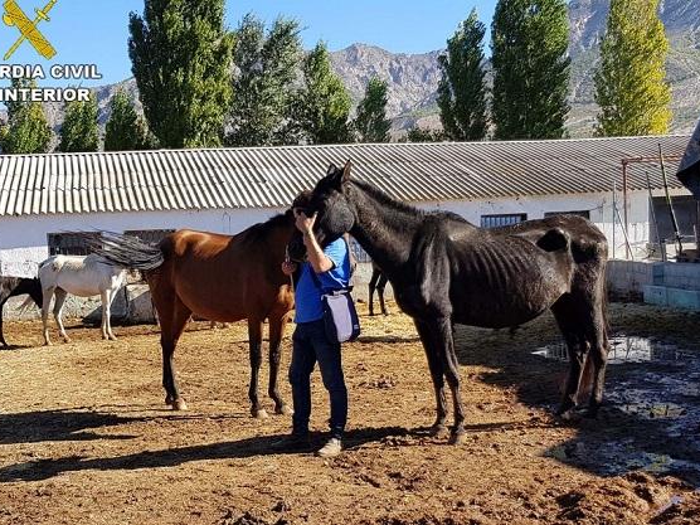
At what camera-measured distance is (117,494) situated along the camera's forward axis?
5.18m

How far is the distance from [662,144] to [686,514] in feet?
83.5

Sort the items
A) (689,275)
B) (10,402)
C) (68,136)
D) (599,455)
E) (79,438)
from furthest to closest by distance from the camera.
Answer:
(68,136) > (689,275) > (10,402) > (79,438) > (599,455)

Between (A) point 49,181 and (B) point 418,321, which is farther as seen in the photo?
(A) point 49,181

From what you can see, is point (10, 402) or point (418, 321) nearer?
point (418, 321)

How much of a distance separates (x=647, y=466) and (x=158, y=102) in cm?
3059

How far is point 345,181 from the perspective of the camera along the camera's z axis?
5.83 m

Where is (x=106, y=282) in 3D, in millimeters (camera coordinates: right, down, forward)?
(-4539, 375, 15126)

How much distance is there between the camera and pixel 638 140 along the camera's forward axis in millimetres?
29182

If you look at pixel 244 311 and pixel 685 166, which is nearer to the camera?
pixel 244 311

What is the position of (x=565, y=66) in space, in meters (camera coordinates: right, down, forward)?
(10.26, -9.33, 38.00)

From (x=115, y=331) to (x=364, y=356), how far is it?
699 centimetres

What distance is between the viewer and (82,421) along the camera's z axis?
7.65 meters

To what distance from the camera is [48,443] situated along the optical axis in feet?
22.3

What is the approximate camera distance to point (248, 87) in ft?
138

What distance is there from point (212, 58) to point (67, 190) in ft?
48.3

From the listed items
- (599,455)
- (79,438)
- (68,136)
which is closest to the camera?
(599,455)

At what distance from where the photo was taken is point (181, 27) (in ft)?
108

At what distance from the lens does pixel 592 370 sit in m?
6.74

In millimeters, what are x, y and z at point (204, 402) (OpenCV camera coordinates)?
(-1482, 1425, 8251)

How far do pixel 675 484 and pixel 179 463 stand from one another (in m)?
3.38

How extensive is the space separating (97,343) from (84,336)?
1.48m

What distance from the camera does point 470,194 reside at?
834 inches
